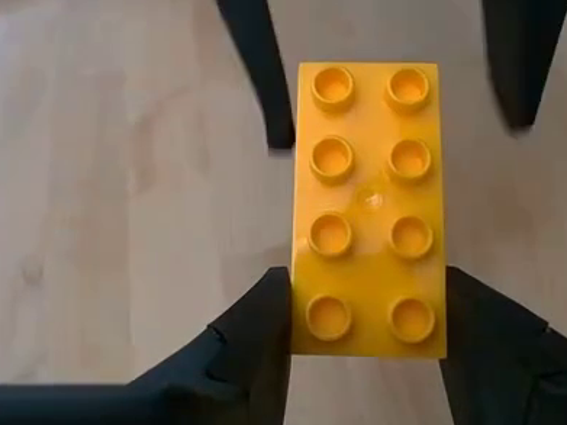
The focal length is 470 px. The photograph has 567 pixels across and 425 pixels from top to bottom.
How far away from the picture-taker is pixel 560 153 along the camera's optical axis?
20.9 centimetres

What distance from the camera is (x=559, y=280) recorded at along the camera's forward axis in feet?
0.606

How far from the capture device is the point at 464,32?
25.3cm

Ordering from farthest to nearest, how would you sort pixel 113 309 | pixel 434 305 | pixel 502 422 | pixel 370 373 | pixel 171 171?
1. pixel 171 171
2. pixel 113 309
3. pixel 370 373
4. pixel 434 305
5. pixel 502 422

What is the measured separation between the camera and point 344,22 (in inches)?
10.87

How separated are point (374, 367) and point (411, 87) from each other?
12.4cm

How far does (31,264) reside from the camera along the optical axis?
0.813 ft

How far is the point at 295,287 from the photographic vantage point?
94 mm

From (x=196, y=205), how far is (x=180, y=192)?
0.043 feet

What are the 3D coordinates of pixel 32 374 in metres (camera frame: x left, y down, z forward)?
(0.114, 0.074, 0.220)

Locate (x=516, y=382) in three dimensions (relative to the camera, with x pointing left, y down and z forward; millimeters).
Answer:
(-31, 23, 61)

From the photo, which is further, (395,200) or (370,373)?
(370,373)

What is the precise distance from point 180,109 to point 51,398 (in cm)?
25.0

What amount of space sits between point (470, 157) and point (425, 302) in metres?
0.151

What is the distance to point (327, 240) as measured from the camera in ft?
0.312

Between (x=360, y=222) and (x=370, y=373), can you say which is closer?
(x=360, y=222)

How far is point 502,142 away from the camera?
21.8 centimetres

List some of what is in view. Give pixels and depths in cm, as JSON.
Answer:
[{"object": "yellow two-by-four studded block", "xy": [367, 212], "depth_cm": 9.6}]
